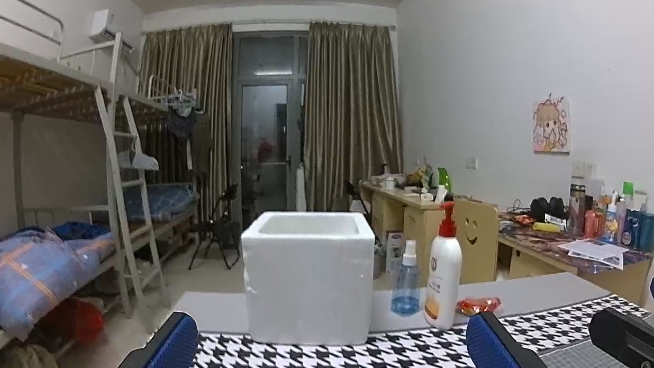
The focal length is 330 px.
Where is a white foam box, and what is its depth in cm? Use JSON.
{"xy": [306, 265], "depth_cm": 41.5}
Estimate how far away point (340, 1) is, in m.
3.585
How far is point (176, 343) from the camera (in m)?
0.091
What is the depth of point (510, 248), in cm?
119.2
